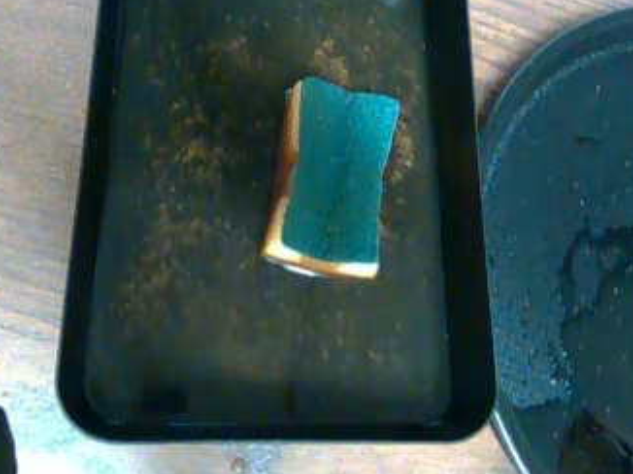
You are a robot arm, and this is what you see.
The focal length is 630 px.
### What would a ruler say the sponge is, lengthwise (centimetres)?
Probably 9.1 cm.

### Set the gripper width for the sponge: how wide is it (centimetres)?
About 5.0 cm.

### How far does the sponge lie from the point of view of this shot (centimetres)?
Approximately 30.6 cm.

